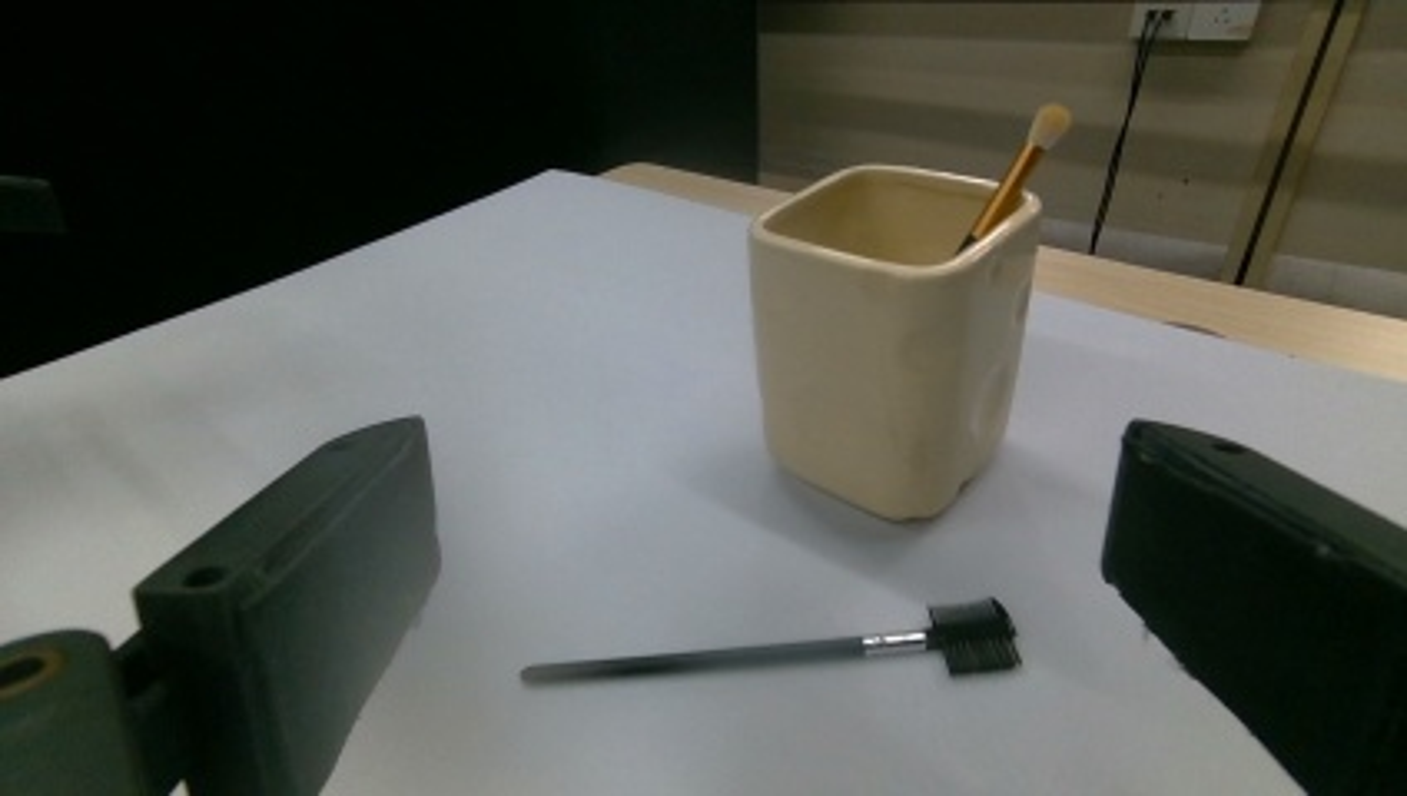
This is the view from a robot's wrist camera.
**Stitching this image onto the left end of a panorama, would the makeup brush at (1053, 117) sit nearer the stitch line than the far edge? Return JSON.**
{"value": "yes"}

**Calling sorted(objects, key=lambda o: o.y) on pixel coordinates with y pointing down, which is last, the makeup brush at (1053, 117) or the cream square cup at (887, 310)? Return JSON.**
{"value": "the cream square cup"}

